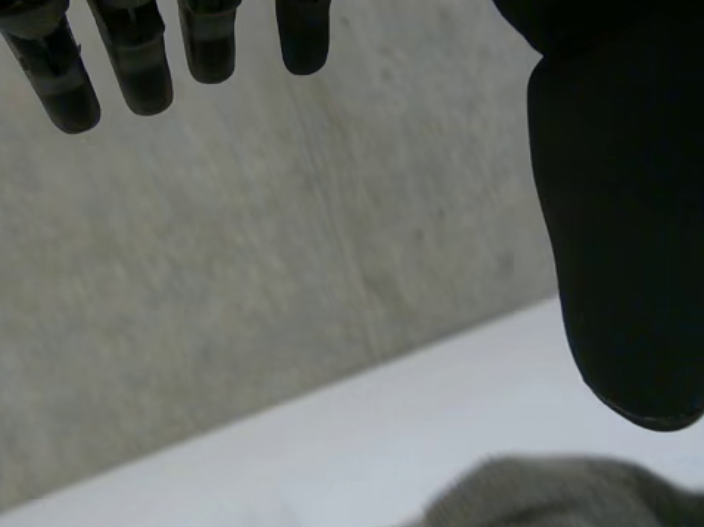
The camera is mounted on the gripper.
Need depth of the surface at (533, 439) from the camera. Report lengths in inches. 20.4 in
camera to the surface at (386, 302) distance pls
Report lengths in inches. 29.8 in
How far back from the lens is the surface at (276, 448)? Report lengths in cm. 62.6 cm
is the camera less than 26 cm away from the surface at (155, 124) no
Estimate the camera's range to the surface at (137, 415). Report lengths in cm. 68.2 cm
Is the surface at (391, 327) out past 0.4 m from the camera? yes
